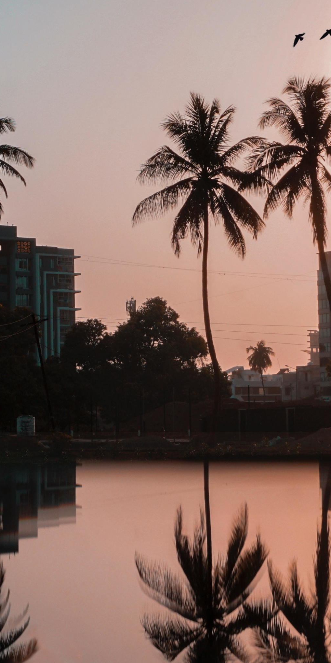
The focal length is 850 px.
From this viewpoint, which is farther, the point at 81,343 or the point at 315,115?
the point at 81,343

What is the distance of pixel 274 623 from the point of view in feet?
21.5

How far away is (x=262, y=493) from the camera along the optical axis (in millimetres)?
17362

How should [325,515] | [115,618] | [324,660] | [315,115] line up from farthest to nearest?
[315,115], [325,515], [115,618], [324,660]

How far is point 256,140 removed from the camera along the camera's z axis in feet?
116

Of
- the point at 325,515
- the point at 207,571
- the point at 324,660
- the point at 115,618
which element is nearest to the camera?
the point at 324,660

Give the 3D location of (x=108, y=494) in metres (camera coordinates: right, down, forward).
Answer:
(-1.20, 3.43, 17.81)

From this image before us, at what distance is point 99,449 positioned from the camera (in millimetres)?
35020

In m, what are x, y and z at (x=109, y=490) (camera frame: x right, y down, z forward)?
(-1.26, 3.54, 18.92)

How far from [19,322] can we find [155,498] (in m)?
38.9

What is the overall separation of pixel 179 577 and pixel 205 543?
227 cm

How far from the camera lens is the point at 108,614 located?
7.07m

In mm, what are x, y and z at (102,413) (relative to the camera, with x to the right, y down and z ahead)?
(-5810, 7598, 78407)

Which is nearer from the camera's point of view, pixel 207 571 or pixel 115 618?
pixel 115 618

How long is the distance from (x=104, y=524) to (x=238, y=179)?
24364 mm

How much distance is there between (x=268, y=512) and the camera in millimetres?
13859

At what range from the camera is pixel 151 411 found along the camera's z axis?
6929 cm

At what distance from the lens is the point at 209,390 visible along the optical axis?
73.7 metres

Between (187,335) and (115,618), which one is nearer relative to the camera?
(115,618)

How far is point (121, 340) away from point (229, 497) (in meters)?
55.5

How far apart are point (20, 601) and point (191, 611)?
1560 mm

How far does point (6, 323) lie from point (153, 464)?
26.8 metres

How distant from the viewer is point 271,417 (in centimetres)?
4448
